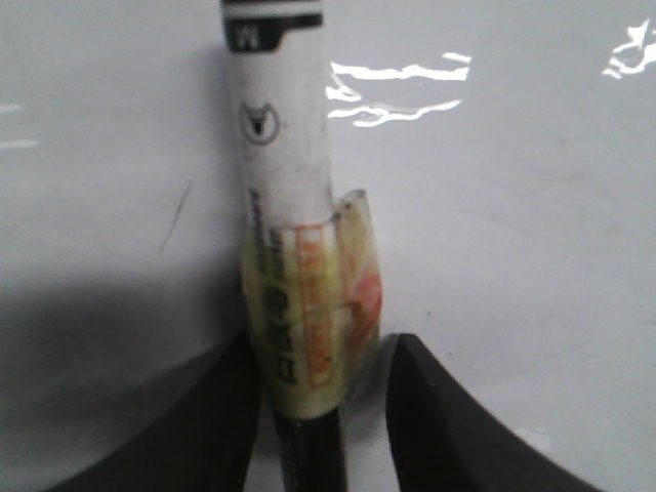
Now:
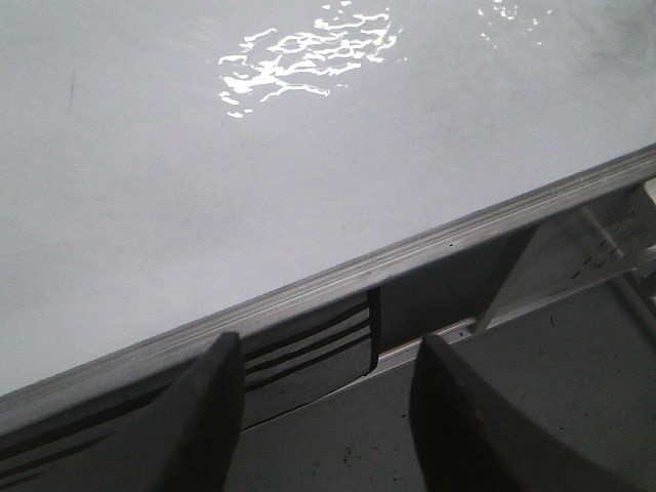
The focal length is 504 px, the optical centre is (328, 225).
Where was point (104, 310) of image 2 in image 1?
out of view
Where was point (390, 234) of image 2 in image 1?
out of view
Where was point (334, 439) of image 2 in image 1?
out of view
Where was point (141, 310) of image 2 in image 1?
out of view
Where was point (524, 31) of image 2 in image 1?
out of view
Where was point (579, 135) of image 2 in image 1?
out of view
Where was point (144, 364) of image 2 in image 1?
out of view
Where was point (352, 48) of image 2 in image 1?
out of view
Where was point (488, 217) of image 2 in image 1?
out of view
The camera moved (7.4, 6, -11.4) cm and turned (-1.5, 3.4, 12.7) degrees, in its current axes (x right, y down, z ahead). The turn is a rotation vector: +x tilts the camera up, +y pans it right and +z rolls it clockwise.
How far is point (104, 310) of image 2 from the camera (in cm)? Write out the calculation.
In image 1: out of view, so can't triangulate
Estimated depth ≈ 25.7 cm
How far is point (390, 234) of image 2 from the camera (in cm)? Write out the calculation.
In image 1: out of view, so can't triangulate
Estimated depth ≈ 28.5 cm
